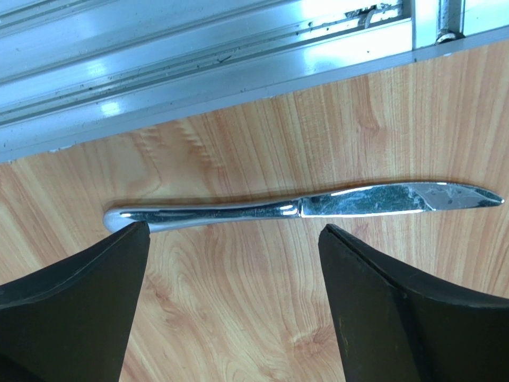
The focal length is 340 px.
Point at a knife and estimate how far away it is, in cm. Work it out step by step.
Pixel: (395, 198)
Edges: (103, 221), (490, 191)
Span in the image = sqrt((490 - 103)^2 + (221 - 191)^2) = 388 px
Physical span: about 18.7 cm
Depth = focal length * physical span / span in the image = 340 * 18.7 / 388 = 16.4 cm
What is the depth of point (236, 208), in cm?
16.6
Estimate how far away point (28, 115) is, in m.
0.15
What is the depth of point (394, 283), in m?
0.08
